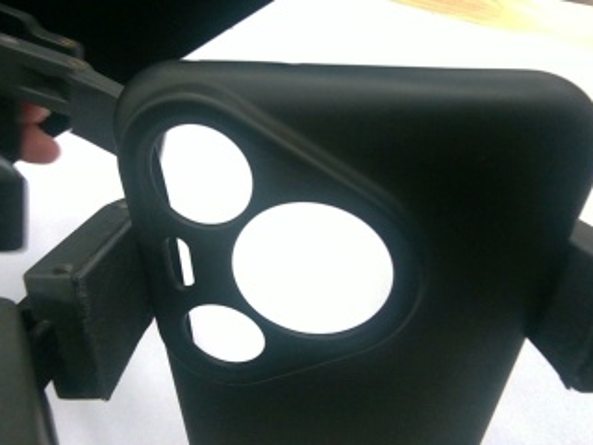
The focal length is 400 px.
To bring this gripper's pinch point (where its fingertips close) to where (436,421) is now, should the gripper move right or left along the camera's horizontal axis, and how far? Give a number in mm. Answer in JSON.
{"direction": "right", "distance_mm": 22}

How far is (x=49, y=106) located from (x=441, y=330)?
0.15 meters

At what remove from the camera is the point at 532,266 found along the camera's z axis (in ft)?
0.24

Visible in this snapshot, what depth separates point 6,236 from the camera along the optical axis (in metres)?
0.10

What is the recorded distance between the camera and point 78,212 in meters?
0.35

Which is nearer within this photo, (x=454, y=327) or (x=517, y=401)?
(x=454, y=327)

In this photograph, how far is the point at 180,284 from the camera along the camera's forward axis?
8.4cm

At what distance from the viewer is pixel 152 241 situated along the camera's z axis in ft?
0.26

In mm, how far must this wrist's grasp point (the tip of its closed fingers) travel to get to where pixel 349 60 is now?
328

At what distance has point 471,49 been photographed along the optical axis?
14.14 inches

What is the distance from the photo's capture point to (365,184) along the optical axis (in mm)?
69

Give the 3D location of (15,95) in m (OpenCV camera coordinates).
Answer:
(-0.104, -0.047, 0.147)

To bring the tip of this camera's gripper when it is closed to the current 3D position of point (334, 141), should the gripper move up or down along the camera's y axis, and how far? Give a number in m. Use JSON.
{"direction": "up", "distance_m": 0.020}

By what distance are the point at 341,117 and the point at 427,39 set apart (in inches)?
14.68

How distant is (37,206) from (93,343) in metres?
0.36

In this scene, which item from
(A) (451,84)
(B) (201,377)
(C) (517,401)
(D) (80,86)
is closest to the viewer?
(A) (451,84)

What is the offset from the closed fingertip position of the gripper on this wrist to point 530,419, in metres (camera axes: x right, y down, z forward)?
(0.099, 0.084, 0.071)

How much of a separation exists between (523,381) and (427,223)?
0.552ft

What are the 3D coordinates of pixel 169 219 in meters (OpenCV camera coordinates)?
(-0.024, -0.001, 0.076)

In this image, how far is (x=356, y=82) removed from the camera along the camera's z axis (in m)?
0.06

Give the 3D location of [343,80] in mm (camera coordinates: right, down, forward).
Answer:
(8, -23, 65)

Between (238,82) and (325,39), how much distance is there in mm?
399

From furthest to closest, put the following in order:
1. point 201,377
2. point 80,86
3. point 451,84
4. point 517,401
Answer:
1. point 517,401
2. point 80,86
3. point 201,377
4. point 451,84

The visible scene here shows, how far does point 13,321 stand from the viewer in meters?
0.06

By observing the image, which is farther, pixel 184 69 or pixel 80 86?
pixel 80 86

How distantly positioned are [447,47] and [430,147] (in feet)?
1.17

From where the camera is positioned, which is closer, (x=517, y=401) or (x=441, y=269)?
(x=441, y=269)
